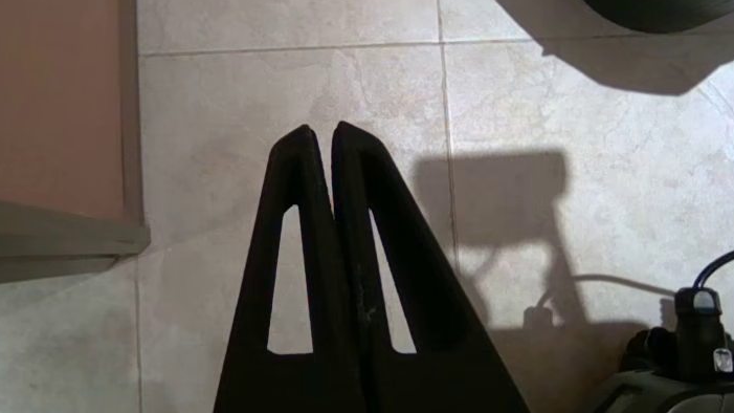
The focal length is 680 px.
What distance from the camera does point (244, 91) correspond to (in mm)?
655

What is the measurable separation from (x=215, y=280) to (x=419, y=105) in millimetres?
261

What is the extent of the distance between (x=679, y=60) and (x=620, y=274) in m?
0.221

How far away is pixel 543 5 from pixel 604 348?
33.7 cm

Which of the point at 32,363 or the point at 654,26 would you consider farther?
the point at 654,26

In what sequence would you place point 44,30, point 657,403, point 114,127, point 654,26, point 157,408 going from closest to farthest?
point 44,30 → point 657,403 → point 114,127 → point 157,408 → point 654,26

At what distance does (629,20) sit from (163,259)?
1.669 ft

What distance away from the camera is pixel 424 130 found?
0.680 metres

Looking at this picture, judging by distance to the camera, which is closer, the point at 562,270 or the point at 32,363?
the point at 32,363

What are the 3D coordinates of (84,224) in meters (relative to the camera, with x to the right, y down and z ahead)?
(-0.180, 0.012, 0.413)

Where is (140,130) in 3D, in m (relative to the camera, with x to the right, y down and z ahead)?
(-0.221, -0.074, 0.637)

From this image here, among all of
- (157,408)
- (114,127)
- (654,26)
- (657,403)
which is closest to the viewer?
(657,403)

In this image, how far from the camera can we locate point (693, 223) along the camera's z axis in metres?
0.713

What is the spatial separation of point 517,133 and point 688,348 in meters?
0.273

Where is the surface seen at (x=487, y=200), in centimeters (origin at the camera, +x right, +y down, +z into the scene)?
(11.1, -0.6, 68.4)

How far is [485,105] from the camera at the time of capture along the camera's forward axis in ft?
2.266

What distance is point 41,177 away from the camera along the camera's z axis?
0.377m

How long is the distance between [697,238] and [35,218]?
2.018 feet

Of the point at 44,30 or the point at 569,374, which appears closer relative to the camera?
the point at 44,30

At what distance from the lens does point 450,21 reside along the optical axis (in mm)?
692

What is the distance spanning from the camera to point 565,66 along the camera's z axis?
0.706 meters

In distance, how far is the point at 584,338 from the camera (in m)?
0.689

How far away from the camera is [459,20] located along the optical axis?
69.3cm
